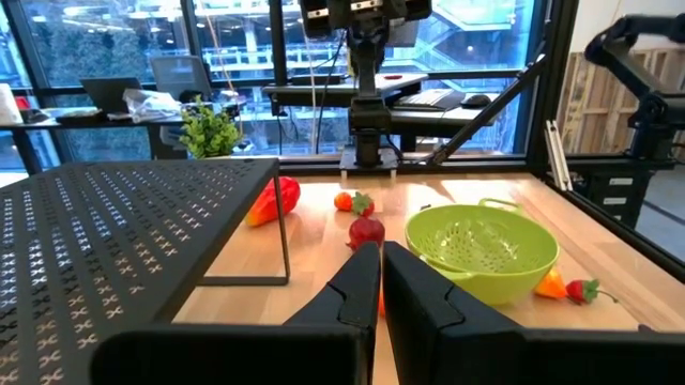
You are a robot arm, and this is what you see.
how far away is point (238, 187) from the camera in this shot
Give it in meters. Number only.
0.284
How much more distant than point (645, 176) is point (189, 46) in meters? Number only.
2.631
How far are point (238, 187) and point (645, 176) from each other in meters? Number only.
0.860
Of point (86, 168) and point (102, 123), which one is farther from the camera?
point (102, 123)
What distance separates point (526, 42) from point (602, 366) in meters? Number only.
3.893
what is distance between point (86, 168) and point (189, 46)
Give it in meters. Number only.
3.570
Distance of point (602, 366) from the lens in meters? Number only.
0.035
